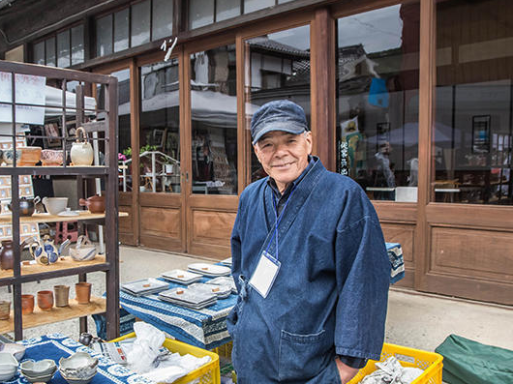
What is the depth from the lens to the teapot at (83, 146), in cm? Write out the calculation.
Edge pixels: (81, 126), (81, 166)
Actual span parallel to the image plane ≈ 29.0 cm
Span in pixels = 166 - 126 = 40 px
Focal length ≈ 500 px
Depth = focal length · actual span / span in pixels = 500 · 29.0 / 40 = 362.5 cm
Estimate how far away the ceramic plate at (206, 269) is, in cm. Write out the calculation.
Edge pixels: (187, 268), (230, 271)
Actual span parallel to the image plane ≈ 35.2 cm
Span in pixels = √((230 - 187)² + (271 - 268)²) = 43 px
Depth = focal length · actual span / span in pixels = 500 · 35.2 / 43 = 409.3 cm
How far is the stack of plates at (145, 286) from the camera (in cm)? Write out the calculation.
Edge pixels: (123, 290), (168, 283)
Actual span parallel to the image plane ≈ 32.6 cm
Span in pixels = √((168 - 123)² + (290 - 283)²) = 46 px
Depth = focal length · actual span / span in pixels = 500 · 32.6 / 46 = 354.3 cm
